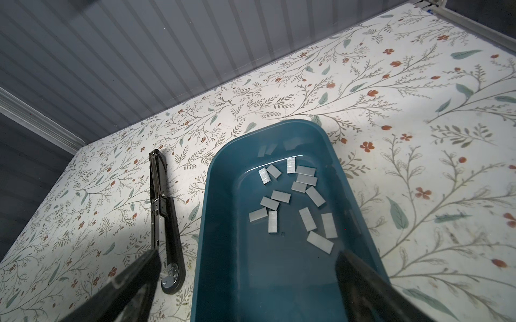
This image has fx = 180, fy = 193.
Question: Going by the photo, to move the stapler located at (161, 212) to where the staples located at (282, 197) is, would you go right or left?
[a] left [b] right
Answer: b

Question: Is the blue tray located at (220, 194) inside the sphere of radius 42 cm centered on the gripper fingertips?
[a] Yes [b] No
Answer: a

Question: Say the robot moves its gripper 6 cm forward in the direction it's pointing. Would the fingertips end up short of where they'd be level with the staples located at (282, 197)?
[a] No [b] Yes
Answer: b

